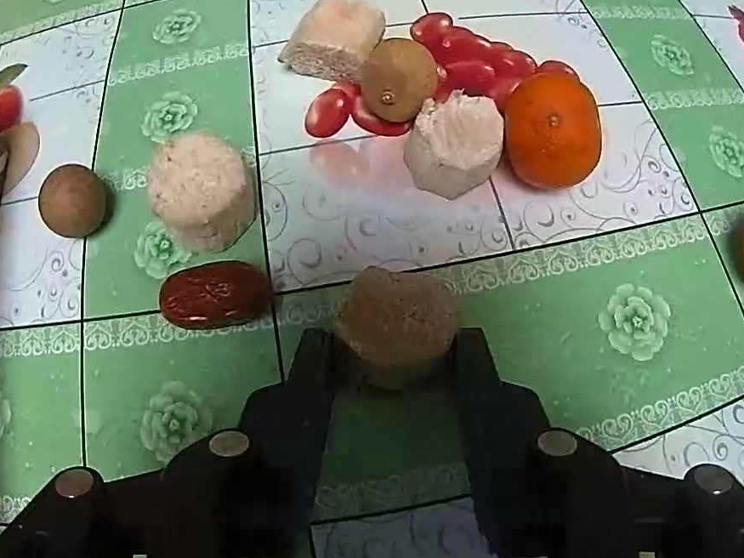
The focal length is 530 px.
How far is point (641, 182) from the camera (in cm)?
15.5
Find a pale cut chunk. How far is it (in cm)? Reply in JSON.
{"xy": [338, 33], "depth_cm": 15.3}
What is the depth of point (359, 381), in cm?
11.8
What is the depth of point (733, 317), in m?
0.132
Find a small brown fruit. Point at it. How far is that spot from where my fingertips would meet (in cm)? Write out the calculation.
Where the fingertips would meet: at (390, 346), depth ≈ 13.1 cm
Small brown fruit: at (400, 75), depth ≈ 14.9 cm
Ahead = object depth − fingertip depth = 14.9 − 13.1 = 1.8 cm
Right of the fingertips ≈ 0.3 cm
Down from the fingertips ≈ -7.4 cm
Straight-line distance = √(ahead² + right² + down²) = √(1.8² + 0.3² + (-7.4)²) = 7.6 cm
